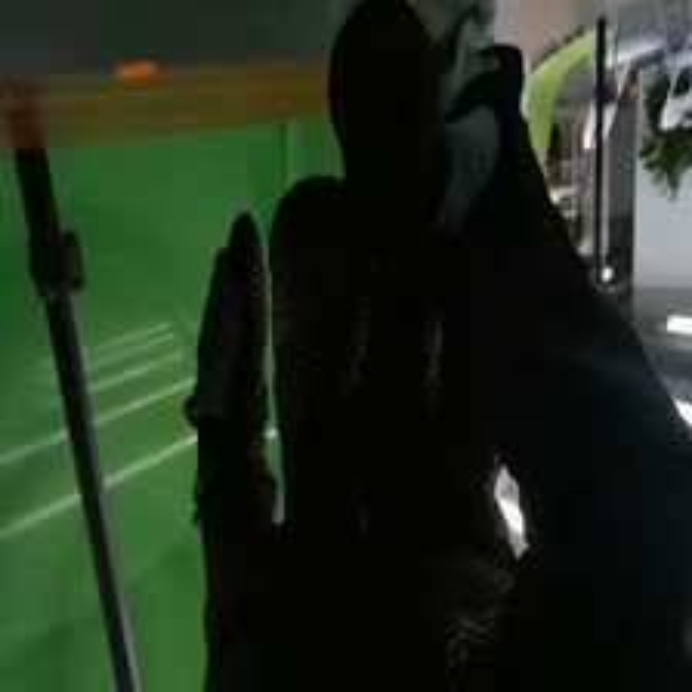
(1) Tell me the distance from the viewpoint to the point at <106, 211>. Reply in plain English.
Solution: In camera coordinates, the point at <106, 211> has a depth of 1.030 metres.
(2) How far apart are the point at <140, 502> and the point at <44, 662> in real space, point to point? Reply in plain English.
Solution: The direct distance between the point at <140, 502> and the point at <44, 662> works out to 0.363 metres.
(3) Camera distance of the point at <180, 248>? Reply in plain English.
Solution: The range from the camera to the point at <180, 248> is 1.105 metres.
